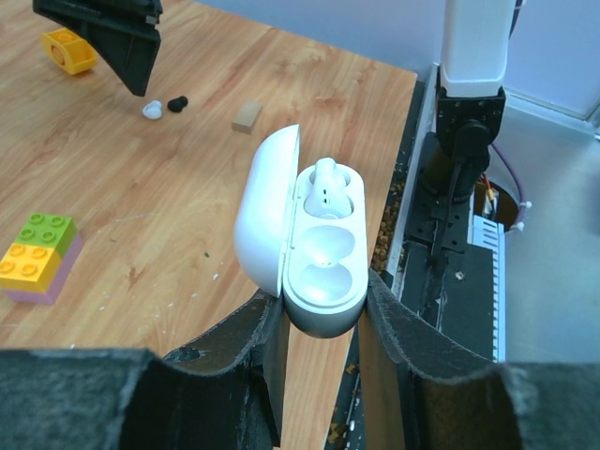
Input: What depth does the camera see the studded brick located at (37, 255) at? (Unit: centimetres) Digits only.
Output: 32.6
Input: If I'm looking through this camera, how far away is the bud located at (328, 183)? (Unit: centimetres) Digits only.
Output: 12.8
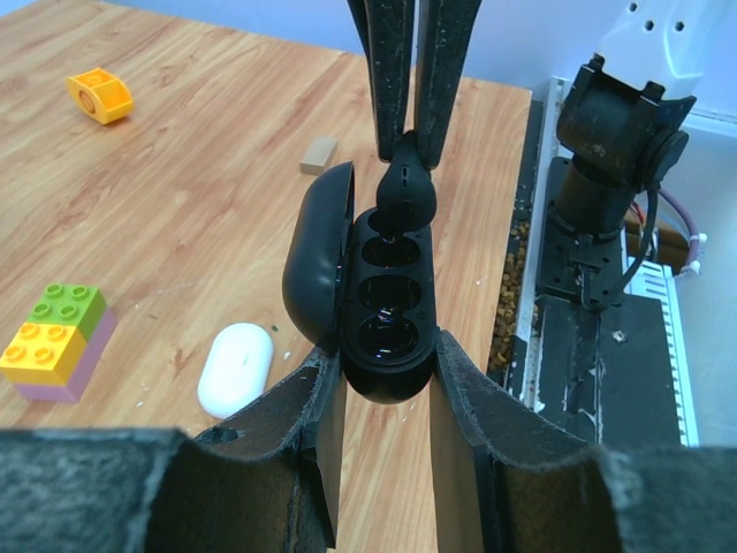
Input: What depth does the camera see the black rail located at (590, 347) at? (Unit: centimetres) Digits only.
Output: 36.3
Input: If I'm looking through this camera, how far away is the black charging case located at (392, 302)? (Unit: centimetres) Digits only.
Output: 13.5
